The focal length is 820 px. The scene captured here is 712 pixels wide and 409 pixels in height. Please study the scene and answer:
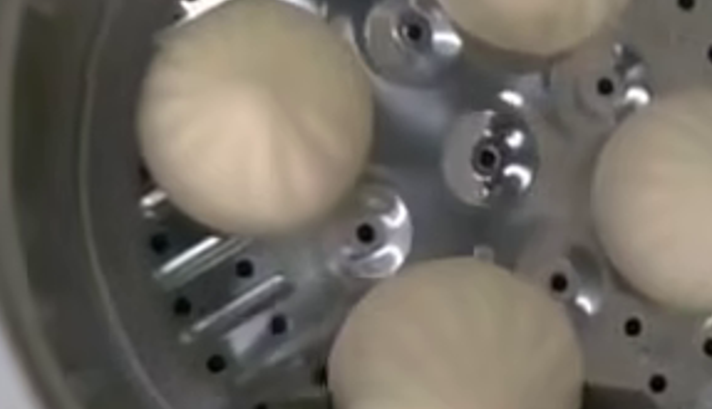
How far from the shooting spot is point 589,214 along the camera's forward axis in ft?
0.940

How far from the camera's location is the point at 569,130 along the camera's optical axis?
29.0cm

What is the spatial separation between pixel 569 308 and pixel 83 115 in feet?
0.591

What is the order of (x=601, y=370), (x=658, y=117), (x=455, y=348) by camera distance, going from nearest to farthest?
(x=455, y=348) → (x=658, y=117) → (x=601, y=370)

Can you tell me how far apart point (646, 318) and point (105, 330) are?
0.187 m

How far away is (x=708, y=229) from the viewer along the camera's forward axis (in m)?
0.247

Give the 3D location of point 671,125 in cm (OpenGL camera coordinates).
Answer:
(10.3, 2.6, -25.8)

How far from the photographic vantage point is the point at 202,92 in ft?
0.810

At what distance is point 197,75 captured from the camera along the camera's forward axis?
0.248 m

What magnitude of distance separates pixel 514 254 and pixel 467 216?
22 millimetres

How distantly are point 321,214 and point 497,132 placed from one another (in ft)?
0.235

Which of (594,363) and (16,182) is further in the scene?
(594,363)

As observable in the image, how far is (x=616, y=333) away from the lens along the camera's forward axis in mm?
288

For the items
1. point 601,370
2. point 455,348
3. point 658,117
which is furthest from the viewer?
point 601,370

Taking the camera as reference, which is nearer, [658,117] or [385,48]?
[658,117]

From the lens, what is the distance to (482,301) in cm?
22.7

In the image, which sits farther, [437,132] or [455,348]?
[437,132]

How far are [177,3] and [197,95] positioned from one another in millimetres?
63

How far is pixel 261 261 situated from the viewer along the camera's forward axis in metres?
0.289

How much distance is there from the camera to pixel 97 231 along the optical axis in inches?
11.16

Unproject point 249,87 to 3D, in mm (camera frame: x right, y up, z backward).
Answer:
(-30, 34, -245)

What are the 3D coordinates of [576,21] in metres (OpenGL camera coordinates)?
(0.072, 0.060, -0.262)

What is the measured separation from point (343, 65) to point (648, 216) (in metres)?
0.109
